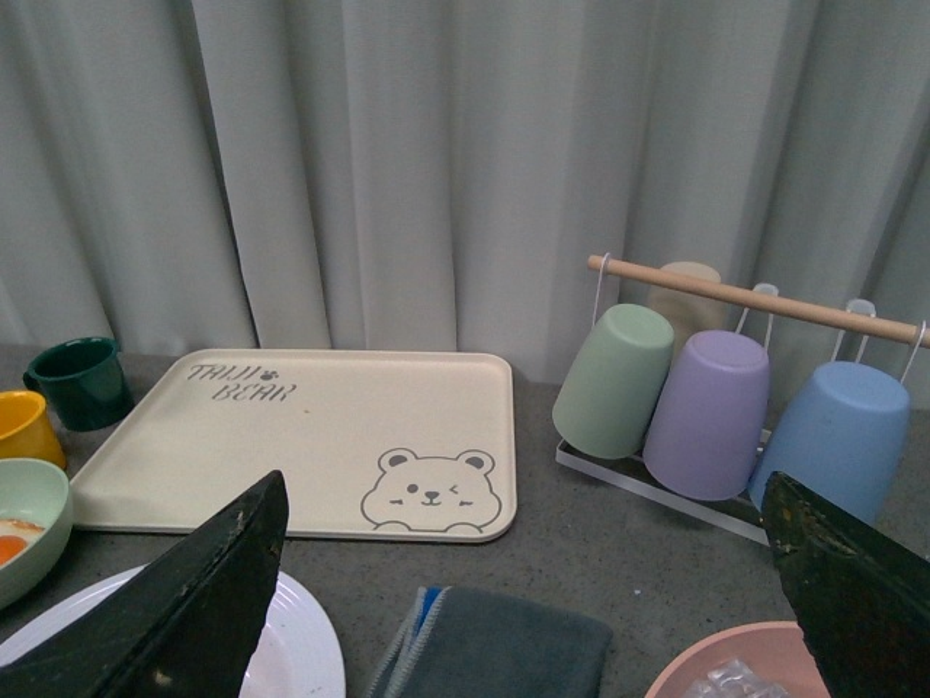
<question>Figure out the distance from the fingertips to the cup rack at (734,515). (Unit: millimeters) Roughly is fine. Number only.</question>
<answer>419</answer>
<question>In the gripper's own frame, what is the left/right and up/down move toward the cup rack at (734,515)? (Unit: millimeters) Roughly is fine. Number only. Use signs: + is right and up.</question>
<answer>202, -265</answer>
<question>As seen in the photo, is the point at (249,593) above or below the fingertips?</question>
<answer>below</answer>
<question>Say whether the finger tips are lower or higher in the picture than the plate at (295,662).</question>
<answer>higher</answer>
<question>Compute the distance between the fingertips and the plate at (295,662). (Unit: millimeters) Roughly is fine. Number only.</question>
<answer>308</answer>
